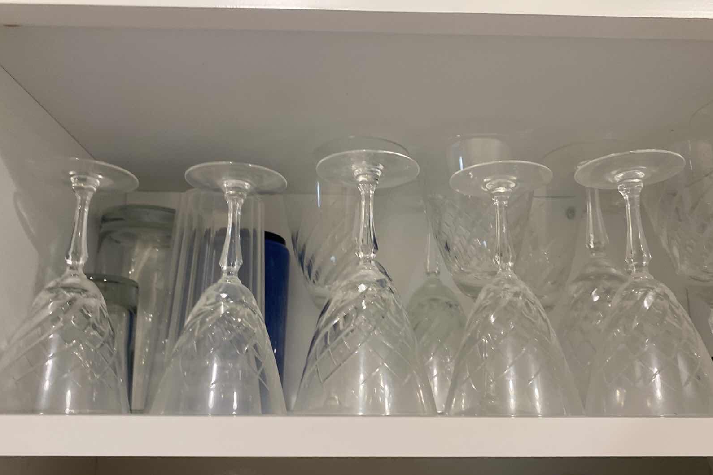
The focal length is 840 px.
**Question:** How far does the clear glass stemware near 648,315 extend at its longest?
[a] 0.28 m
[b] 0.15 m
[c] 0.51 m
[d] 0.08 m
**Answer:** b

